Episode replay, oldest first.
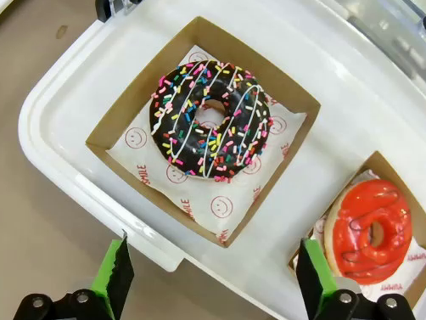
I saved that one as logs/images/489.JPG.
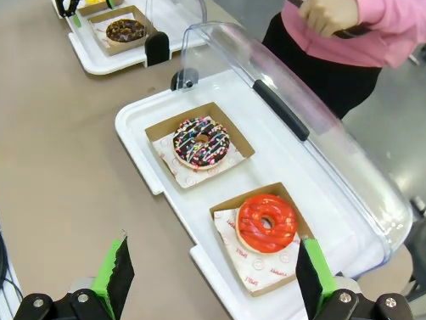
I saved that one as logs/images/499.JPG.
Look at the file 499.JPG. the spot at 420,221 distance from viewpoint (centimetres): 117.4
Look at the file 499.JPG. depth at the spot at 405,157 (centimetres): 185.3
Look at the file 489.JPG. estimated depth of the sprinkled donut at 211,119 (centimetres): 24.2
